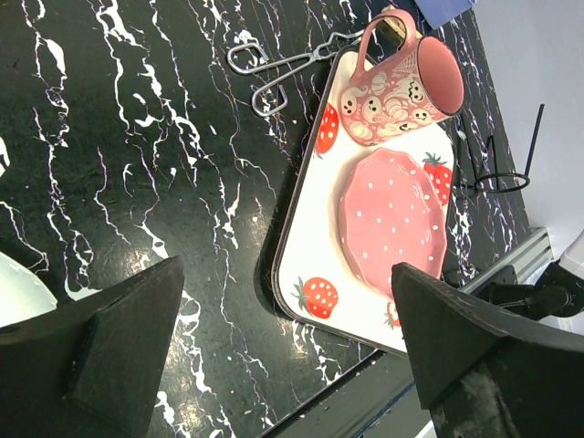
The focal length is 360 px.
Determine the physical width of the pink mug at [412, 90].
Best guess: 123 millimetres.

